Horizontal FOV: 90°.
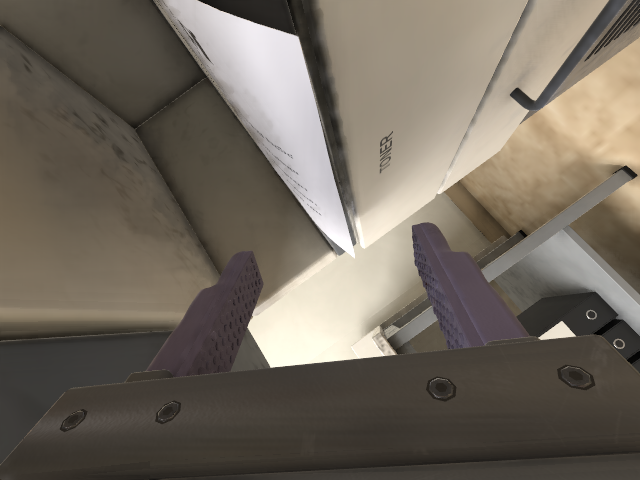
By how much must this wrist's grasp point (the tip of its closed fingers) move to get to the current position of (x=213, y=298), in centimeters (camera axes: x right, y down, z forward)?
(-4.5, 1.4, -3.3)

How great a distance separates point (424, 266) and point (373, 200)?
0.815 ft

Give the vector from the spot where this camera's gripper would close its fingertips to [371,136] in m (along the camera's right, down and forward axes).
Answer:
(0.031, -0.083, 0.083)

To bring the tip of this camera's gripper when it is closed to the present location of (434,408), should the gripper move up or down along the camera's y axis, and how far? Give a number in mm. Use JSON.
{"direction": "down", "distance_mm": 19}

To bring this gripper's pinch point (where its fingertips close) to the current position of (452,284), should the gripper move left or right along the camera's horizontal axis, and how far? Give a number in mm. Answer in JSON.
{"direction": "right", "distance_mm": 34}

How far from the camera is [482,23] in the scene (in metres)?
0.200

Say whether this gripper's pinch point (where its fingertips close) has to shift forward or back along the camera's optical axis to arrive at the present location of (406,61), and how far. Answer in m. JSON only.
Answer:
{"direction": "forward", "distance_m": 0.033}

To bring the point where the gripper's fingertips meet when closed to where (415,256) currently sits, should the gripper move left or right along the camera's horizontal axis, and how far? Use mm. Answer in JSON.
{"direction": "right", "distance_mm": 35}

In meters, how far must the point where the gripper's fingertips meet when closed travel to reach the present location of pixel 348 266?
1.429

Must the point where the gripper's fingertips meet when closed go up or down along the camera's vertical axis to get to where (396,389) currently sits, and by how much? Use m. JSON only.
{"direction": "down", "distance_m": 0.018}

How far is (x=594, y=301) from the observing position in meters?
0.817

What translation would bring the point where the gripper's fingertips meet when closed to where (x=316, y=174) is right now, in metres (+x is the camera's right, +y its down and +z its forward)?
(-0.008, -0.044, 0.026)

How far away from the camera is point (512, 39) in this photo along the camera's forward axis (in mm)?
249

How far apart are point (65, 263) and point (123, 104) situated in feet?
1.495

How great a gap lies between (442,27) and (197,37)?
0.443 ft

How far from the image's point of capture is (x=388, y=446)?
4.8cm

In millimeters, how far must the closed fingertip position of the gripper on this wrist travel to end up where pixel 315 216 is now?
164

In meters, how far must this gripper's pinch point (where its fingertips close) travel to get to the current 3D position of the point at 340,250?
0.383

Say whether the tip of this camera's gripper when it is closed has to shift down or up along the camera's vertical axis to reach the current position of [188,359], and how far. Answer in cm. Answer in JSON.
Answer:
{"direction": "down", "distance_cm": 2.7}

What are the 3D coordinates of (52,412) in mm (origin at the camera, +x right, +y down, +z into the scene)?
(-56, 36, 68)
